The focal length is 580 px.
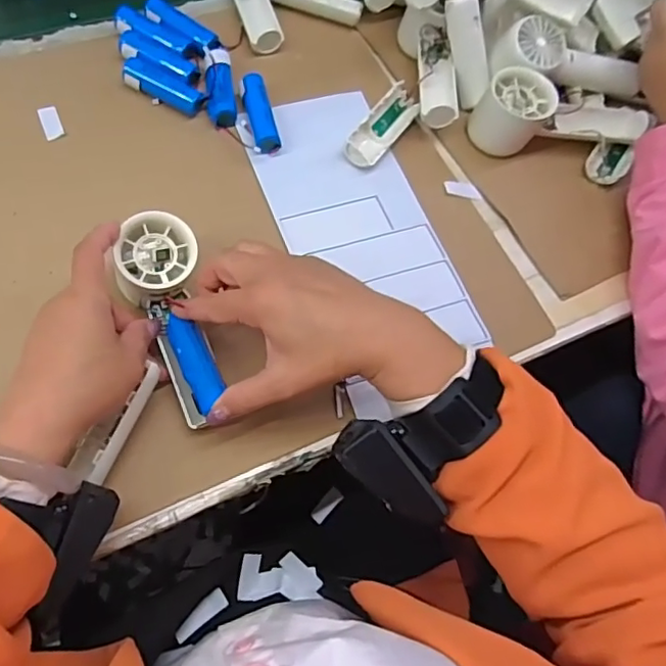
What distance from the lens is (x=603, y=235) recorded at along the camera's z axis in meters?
0.548

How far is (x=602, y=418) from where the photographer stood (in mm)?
764

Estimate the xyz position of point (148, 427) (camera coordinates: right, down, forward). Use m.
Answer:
(-0.127, 0.064, 0.380)

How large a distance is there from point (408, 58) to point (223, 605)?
0.521 m

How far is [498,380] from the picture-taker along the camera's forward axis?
1.145ft

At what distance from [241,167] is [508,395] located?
0.946 ft

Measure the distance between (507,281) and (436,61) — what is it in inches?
8.71

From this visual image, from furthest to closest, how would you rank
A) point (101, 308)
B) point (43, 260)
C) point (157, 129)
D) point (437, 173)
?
point (437, 173) → point (157, 129) → point (43, 260) → point (101, 308)

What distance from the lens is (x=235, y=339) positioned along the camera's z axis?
0.426m

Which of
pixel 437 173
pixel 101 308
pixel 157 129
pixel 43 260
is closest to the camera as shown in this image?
pixel 101 308

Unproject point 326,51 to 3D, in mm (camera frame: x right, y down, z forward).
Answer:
(-10, -274, 563)

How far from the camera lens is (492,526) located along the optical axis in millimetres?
347

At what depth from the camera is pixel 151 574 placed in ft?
3.289

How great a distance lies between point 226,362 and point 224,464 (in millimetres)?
76

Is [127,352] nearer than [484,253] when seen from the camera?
Yes

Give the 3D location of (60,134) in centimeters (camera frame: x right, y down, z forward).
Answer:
(-23.1, -16.9, 45.5)

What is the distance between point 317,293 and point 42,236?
9.58 inches

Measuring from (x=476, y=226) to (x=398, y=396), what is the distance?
234 mm

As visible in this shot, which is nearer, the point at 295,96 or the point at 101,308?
the point at 101,308

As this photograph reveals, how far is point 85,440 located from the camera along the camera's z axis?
36.3cm

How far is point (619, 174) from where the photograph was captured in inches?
22.24

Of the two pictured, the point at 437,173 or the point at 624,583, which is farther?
the point at 437,173

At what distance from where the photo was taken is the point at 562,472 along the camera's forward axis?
33.6 centimetres
